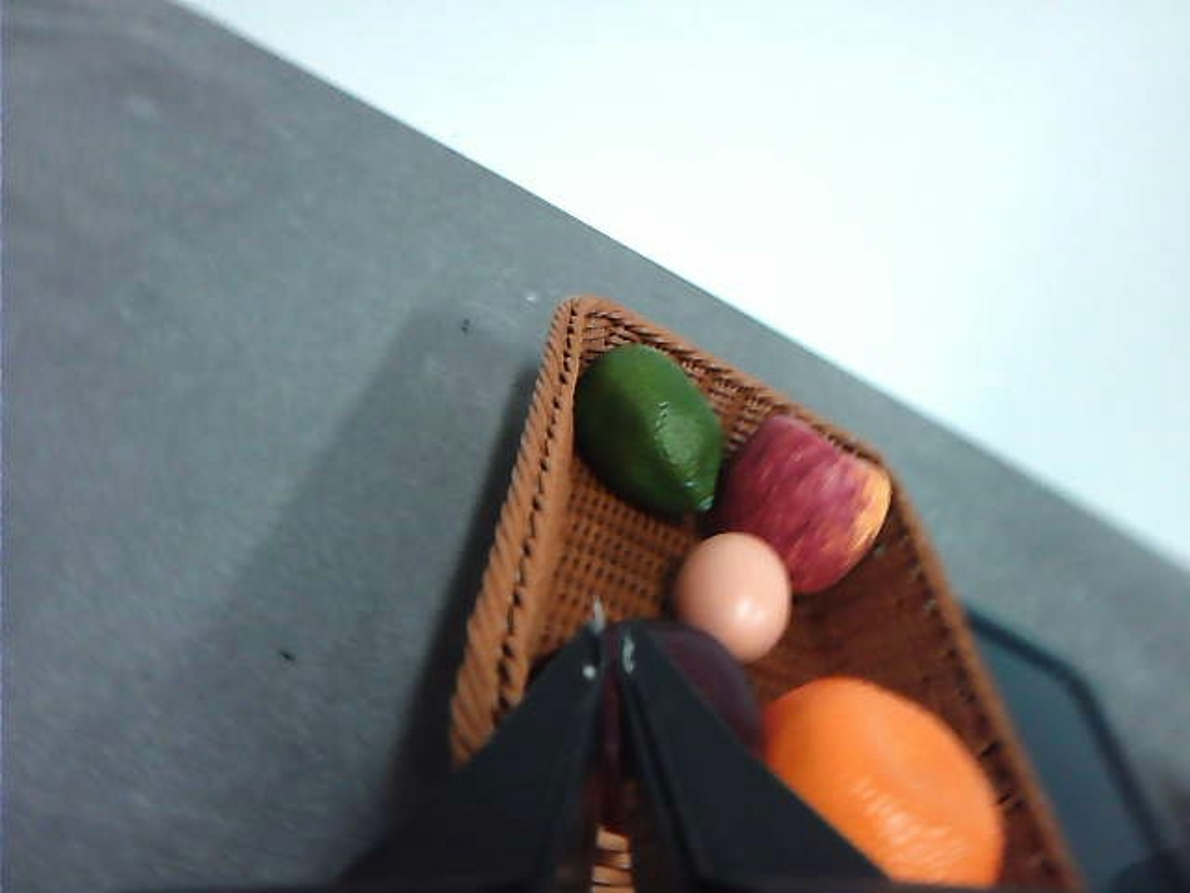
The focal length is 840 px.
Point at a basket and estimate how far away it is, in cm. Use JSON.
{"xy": [538, 559], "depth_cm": 23.2}
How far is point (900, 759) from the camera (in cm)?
23.7
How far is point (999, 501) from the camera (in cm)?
71.0
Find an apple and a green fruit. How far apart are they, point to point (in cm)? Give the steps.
Apple: at (804, 499), depth: about 35.1 cm
Green fruit: at (647, 430), depth: about 35.9 cm
Gap in the image plane: about 7.1 cm
Depth gap = 35.9 - 35.1 = 0.8 cm
Total distance = sqrt(gap in the image plane^2 + depth gap^2) = sqrt(7.1^2 + 0.8^2) = 7.1 cm
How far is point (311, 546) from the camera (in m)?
0.283
